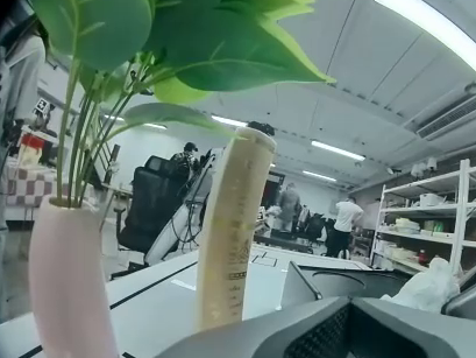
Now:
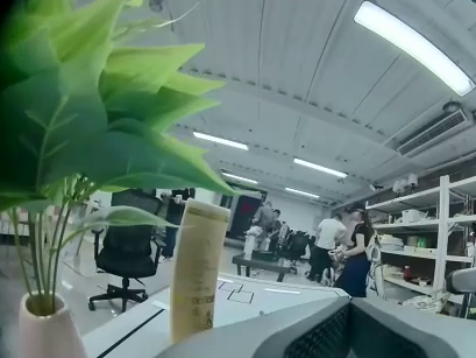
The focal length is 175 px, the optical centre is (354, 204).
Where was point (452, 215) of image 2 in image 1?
[471, 200]
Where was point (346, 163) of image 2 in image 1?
[364, 146]
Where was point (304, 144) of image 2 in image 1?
[322, 126]
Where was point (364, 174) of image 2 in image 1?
[382, 157]
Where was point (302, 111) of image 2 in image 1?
[320, 92]
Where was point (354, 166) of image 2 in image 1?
[372, 149]
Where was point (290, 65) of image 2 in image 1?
[308, 46]
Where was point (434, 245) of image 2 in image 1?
[451, 230]
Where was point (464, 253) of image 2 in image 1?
out of view
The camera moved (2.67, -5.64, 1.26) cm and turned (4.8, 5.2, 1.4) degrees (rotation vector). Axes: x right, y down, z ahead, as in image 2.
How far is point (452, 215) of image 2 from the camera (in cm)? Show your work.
Same point in image 1: (471, 200)
Lens distortion: too large to triangulate
Depth ≈ 261.2 cm
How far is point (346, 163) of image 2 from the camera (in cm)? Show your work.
Same point in image 1: (364, 146)
Lens distortion: small
Corrected for the turn = (364, 146) rotated by (-4.8, -5.2, -1.4) degrees = (347, 162)
Shift in x = 347 − 346 = 1 px, too small to triangulate
Depth ≈ 441.3 cm
